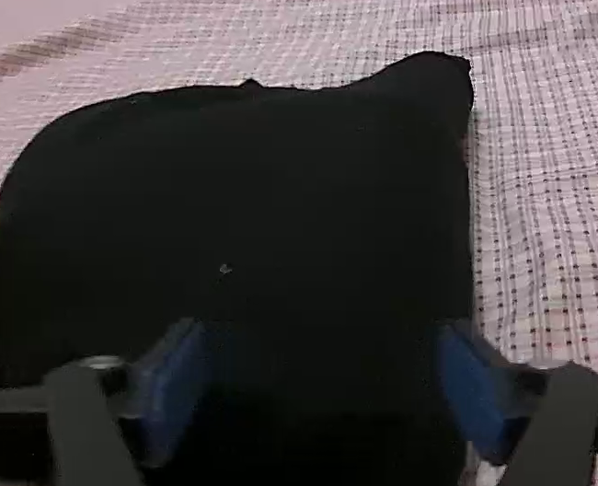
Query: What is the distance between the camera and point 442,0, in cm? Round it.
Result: Estimated at 47 centimeters.
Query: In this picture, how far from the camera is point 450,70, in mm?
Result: It's roughly 348 millimeters from the lens.
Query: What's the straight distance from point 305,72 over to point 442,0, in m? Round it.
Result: The distance is about 0.13 meters.
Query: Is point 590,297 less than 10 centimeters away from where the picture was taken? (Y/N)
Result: N
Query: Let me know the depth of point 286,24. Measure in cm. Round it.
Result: It's roughly 51 centimeters from the lens.
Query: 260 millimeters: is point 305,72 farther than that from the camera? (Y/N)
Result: Y
